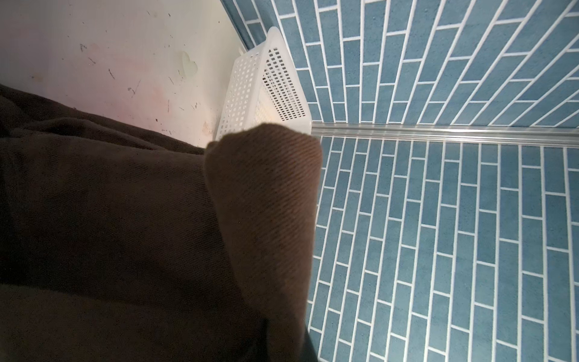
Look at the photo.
Compute the depth of the point at (75, 48) in camera coordinates. I need it in millimetres. Leave out the unit. -> 218
Compute the depth of the point at (349, 112) in camera coordinates. I need it in millimetres. Leave out the unit. -> 644
Compute the depth of the point at (166, 32) in camera coordinates. I need it in millimetres. Leave out the unit. -> 301
